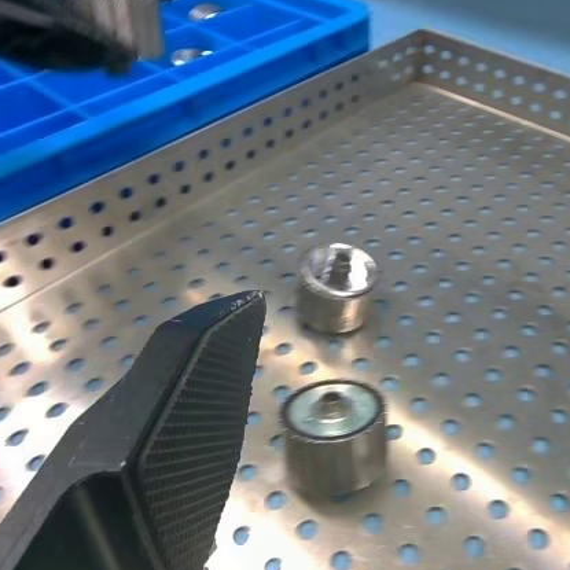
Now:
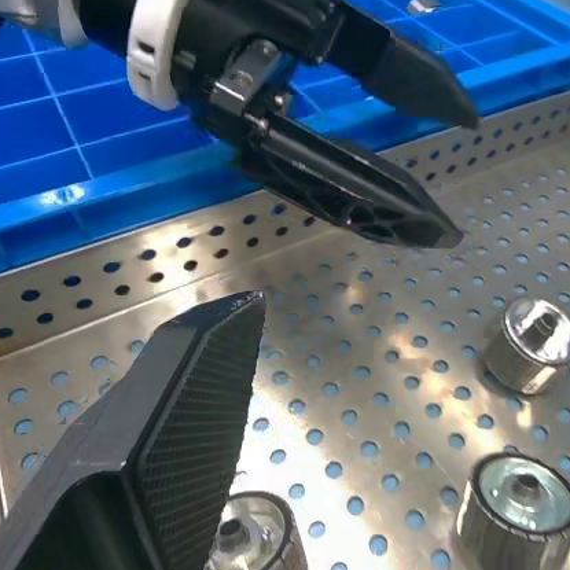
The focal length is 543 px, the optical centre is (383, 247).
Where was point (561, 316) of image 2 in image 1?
[353, 251]
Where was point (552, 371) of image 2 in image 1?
[357, 303]
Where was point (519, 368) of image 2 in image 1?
[328, 310]
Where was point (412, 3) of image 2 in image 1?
[193, 12]
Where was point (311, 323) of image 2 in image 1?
[122, 325]
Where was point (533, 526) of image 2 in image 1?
[337, 433]
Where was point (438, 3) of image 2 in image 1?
[219, 8]
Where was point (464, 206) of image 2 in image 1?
[271, 186]
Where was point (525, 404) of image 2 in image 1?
[345, 343]
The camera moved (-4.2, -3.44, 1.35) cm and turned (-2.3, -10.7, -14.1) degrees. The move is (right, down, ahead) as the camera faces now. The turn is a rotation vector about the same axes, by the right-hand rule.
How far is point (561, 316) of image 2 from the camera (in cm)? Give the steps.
Match in image 1: (353, 251)
Lens distortion: small
Corrected for the turn = (353, 251) rotated by (2.3, 10.7, 14.1) degrees = (456, 234)
Disparity in x = 456 - 561 = -105 px
Pixels from centre = 456 - 383 = 73 px
Depth = (focal length × move right - pixels from centre × move ahead) / disparity = (543 × (-4.2) - 73 × 1.35) / (-105) = (-2280.6 - 98.55) / (-105) = -2379.15 / (-105) = 22.7 cm
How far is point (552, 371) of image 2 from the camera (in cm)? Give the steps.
Match in image 1: (357, 303)
Lens distortion: small
Corrected for the turn = (357, 303) rotated by (2.3, 10.7, 14.1) degrees = (448, 286)
Disparity in x = 448 - 552 = -104 px
Pixels from centre = 448 - 383 = 65 px
Depth = (focal length × move right - pixels from centre × move ahead) / disparity = (543 × (-4.2) - 65 × 1.35) / (-104) = (-2280.6 - 87.75) / (-104) = -2368.35 / (-104) = 22.8 cm
